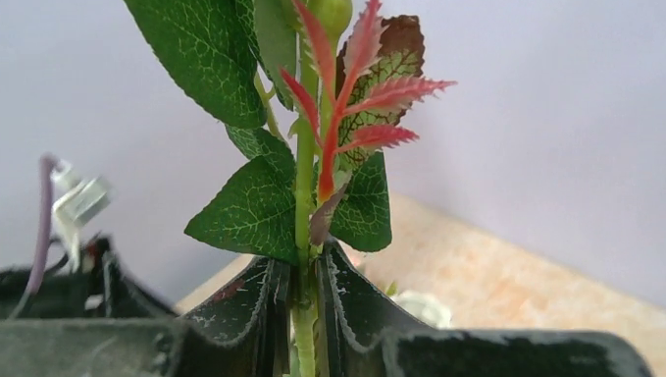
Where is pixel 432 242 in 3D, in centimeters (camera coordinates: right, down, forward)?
(17.1, 9.4, 74.7)

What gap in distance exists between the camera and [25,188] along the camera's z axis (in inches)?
22.68

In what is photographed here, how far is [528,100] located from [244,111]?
0.547 m

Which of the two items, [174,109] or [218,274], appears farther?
[218,274]

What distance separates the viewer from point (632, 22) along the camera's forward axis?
431 millimetres

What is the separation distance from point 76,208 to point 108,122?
343 millimetres

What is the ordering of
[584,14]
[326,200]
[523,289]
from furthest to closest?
1. [523,289]
2. [584,14]
3. [326,200]

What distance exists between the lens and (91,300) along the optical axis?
0.324 m

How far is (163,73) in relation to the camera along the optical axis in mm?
656

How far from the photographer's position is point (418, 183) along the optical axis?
31.88 inches

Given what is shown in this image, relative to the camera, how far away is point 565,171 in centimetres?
57.6

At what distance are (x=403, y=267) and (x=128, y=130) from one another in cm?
49.7

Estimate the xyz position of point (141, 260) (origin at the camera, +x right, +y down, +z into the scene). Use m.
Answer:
(-0.341, 0.128, 0.741)

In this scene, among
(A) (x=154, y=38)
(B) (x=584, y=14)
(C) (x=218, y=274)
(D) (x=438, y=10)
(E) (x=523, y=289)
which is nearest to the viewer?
(A) (x=154, y=38)

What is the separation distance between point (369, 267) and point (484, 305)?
0.188 m

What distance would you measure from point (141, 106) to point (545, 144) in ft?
1.950

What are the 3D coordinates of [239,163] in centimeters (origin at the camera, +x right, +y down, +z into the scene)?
(-18.1, -4.9, 81.5)

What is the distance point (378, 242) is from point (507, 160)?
57.1 cm

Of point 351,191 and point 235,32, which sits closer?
point 235,32

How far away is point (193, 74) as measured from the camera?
0.087 m

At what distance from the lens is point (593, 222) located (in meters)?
0.586

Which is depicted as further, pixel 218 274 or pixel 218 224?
pixel 218 274

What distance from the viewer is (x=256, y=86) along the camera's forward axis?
0.318ft
